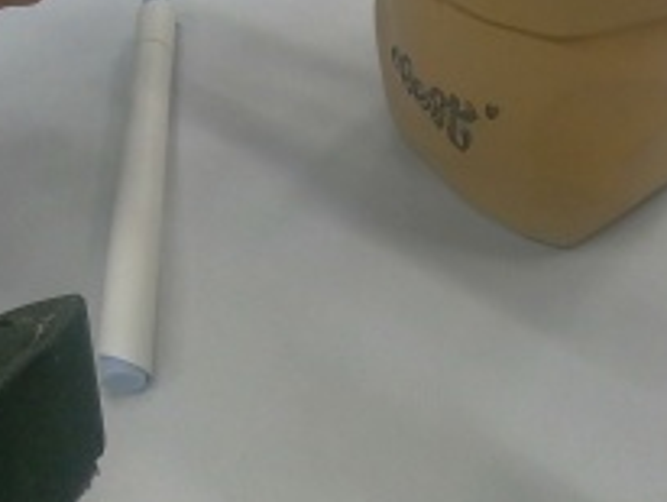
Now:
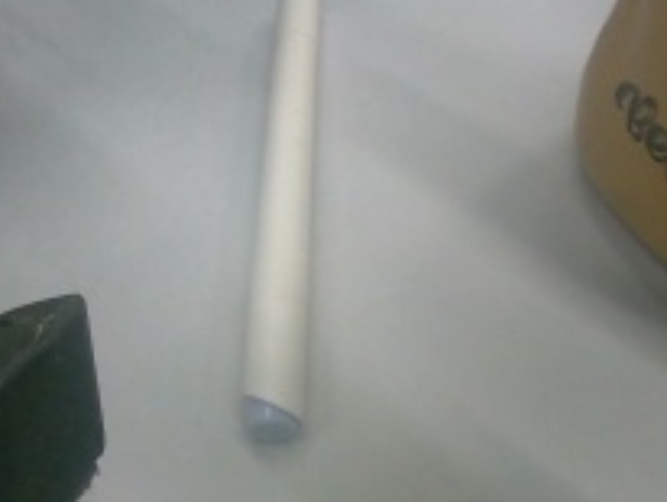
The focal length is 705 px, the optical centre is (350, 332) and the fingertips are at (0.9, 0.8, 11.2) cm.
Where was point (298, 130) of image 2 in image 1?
[152, 126]
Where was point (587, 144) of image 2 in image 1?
[392, 102]
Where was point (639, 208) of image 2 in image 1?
[436, 155]
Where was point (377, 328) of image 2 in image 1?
[220, 286]
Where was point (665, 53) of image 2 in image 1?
[404, 17]
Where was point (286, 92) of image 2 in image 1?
[141, 93]
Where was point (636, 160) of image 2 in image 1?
[416, 111]
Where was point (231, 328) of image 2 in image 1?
[93, 296]
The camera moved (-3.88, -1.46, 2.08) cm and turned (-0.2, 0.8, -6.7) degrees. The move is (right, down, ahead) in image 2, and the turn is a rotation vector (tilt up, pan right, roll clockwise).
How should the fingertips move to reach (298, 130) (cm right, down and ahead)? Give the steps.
Match in image 1: (152, 126)
Lens distortion: small
Without the rotation = (152, 126) rotated by (0.2, -0.8, 6.7) degrees = (167, 100)
Disparity in x = 167 - 298 = -131 px
Pixels from centre = 167 - 350 = -183 px
Depth = (focal length * move right - pixels from centre * move ahead) / disparity = (705 * (-3.88) - (-183) * 2.08) / (-131) = (-2735.4 - (-380.64)) / (-131) = -2354.76 / (-131) = 18.0 cm
Right of the camera = (x - centre x) * depth / focal length = (298 - 350) * 18.0 / 705 = -1.3 cm
Down from the camera = (y - centre y) * depth / focal length = (130 - 332) * 18.0 / 705 = -5.2 cm
From the fingertips = (right, down, depth) - fingertips = (-1.3, -5.2, 18.0) - (0.9, 0.8, 11.2) = (-2.2, -6.0, 6.8) cm
Between the fingers? no
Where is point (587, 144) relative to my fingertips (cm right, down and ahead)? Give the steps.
Match in image 1: (392, 102)
Lens distortion: small
Without the rotation = (392, 102) rotated by (0.2, -0.8, 6.7) degrees = (409, 105)
Disparity in x = 409 - 587 = -178 px
Pixels from centre = 409 - 350 = 59 px
Depth = (focal length * move right - pixels from centre * move ahead) / disparity = (705 * (-3.88) - 59 * 2.08) / (-178) = (-2735.4 - 122.72) / (-178) = -2858.12 / (-178) = 16.1 cm
Right of the camera = (x - centre x) * depth / focal length = (587 - 350) * 16.1 / 705 = 5.4 cm
Down from the camera = (y - centre y) * depth / focal length = (144 - 332) * 16.1 / 705 = -4.3 cm
From the fingertips = (right, down, depth) - fingertips = (5.4, -4.3, 16.1) - (0.9, 0.8, 11.2) = (4.5, -5.1, 4.9) cm
Between the fingers? no
